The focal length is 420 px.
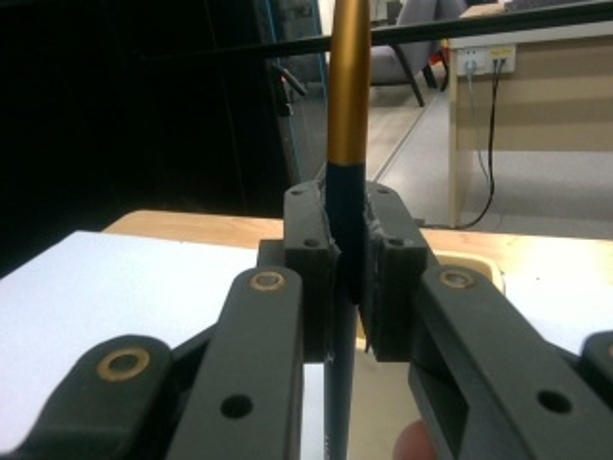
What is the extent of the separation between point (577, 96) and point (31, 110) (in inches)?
63.35

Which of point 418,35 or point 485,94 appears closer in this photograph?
point 418,35

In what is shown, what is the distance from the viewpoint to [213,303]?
1.359 feet

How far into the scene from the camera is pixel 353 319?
4.04 inches

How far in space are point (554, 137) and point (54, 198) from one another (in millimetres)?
1582

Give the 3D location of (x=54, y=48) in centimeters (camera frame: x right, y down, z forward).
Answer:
(-72.4, -52.1, 119.0)

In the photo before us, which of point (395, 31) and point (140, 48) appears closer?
point (395, 31)

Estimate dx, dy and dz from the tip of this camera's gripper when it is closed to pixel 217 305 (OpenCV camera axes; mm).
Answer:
(-96, 68, 297)

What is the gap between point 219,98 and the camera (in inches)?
53.19

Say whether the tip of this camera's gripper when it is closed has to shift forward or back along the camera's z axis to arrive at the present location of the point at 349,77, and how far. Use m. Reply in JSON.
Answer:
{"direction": "back", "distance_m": 0.025}

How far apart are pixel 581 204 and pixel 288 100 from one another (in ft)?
4.095

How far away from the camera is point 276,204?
1601mm

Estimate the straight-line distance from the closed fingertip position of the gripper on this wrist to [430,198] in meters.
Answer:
1.878

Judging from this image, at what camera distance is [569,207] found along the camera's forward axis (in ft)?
5.461

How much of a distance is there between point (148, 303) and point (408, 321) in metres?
0.397

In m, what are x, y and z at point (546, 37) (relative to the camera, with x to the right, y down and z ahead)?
(0.712, -0.570, 1.220)

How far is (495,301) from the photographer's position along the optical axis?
0.068m

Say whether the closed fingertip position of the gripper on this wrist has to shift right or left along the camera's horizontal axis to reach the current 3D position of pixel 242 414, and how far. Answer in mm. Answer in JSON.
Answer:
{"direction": "left", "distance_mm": 17}

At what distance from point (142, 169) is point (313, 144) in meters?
0.777

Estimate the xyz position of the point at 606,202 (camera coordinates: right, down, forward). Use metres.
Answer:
(1.200, -0.111, 1.650)

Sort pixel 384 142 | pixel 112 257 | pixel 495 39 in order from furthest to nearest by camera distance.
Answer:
pixel 384 142 → pixel 495 39 → pixel 112 257

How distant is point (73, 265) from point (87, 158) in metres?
0.926

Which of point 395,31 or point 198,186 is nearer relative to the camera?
point 395,31

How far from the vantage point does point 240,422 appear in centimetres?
4.7

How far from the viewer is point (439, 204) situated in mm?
1839

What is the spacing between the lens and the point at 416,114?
9.847ft

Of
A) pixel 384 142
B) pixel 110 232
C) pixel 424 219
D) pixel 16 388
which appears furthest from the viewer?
pixel 384 142
